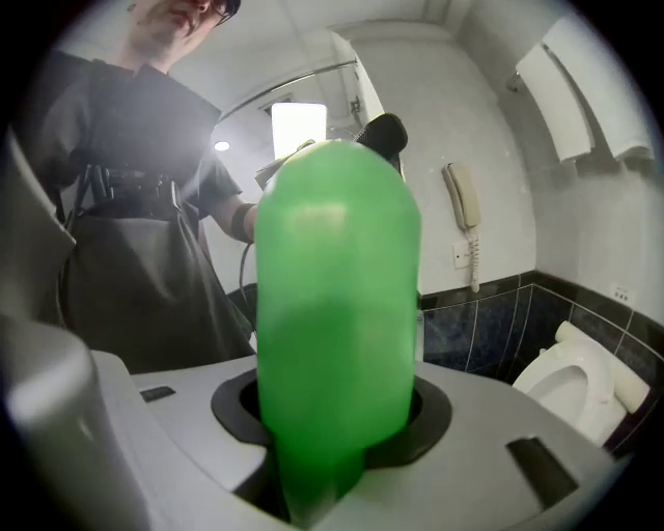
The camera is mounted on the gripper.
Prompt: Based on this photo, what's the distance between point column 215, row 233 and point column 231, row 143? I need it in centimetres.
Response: About 97.2 cm.

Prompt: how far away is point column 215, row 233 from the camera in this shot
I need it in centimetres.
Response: Approximately 141.3 cm.

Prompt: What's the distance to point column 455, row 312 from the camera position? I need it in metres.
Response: It's 0.504 m away.

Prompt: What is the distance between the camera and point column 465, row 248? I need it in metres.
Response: Roughly 0.441 m from the viewpoint.

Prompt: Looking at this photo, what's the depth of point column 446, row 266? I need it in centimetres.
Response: That's 48.0 cm.

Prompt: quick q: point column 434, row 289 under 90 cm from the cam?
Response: Yes.

